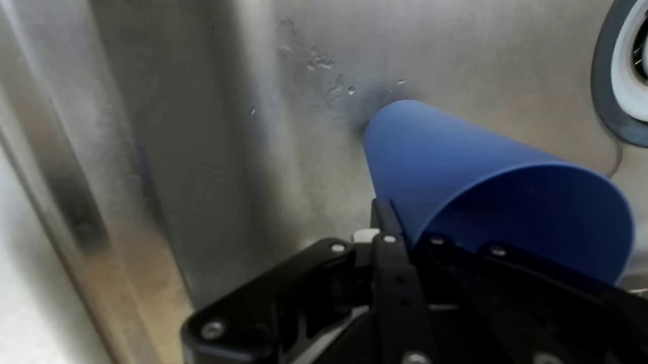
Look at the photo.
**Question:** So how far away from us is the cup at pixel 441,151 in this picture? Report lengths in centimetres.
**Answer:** The cup at pixel 441,151 sits about 14.7 cm away.

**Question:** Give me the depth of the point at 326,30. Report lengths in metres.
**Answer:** Estimated at 0.262 m.

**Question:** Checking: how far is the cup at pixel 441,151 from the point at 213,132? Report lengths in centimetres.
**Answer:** Roughly 12.8 cm in a straight line.

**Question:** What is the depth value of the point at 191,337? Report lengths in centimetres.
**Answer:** Close to 8.1 cm.

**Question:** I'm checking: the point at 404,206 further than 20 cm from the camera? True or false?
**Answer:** false

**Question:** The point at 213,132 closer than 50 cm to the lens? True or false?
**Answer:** true

